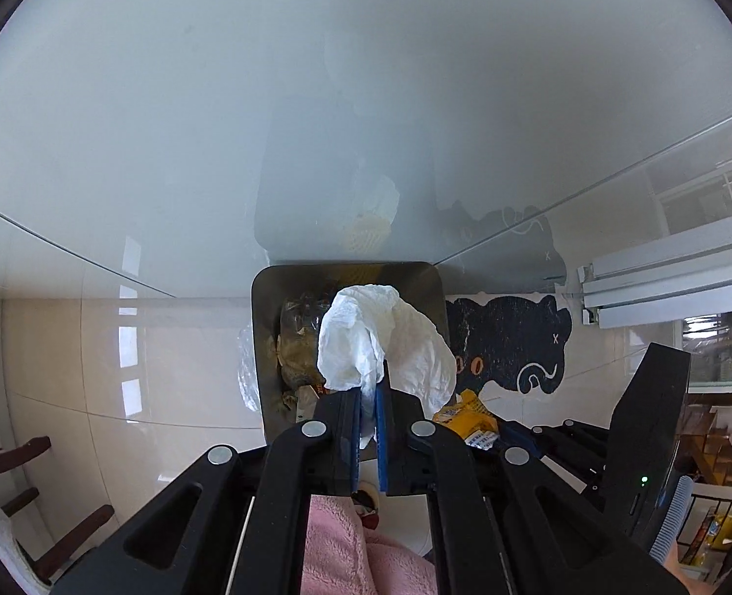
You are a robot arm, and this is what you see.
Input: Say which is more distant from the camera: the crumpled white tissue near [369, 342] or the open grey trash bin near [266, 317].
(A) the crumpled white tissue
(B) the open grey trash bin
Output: (B) the open grey trash bin
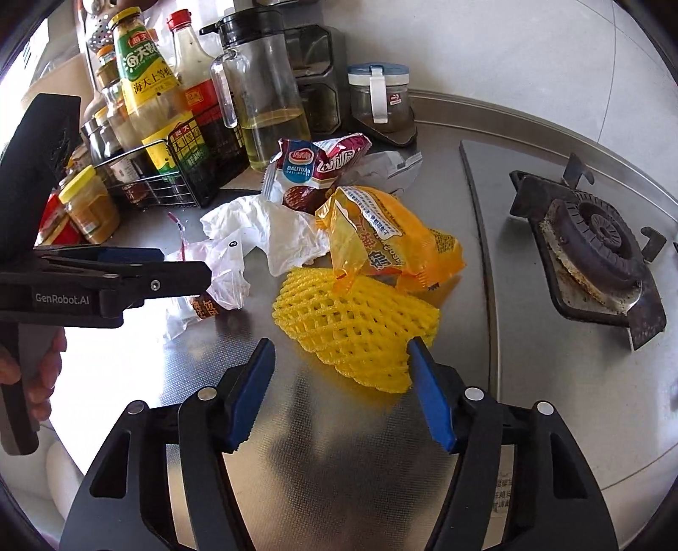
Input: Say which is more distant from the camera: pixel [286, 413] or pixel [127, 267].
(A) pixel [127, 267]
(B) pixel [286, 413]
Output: (B) pixel [286, 413]
